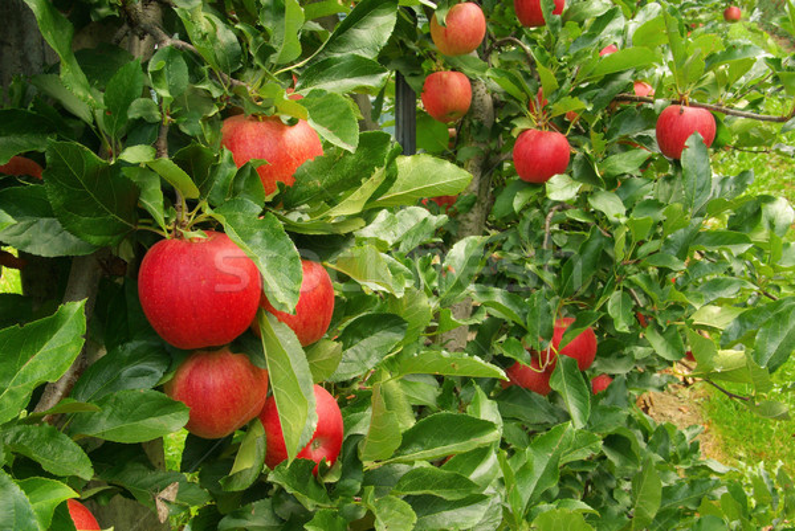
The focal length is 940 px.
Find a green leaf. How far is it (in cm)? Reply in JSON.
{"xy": [289, 383], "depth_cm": 62.4}
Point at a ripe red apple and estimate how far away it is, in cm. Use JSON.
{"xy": [199, 290], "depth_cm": 62.0}
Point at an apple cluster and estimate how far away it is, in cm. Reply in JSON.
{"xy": [550, 360], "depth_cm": 107.1}
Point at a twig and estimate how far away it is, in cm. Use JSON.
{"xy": [710, 107], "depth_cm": 118.2}
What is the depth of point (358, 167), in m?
0.66
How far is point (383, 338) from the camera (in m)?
0.76
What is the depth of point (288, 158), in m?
0.68
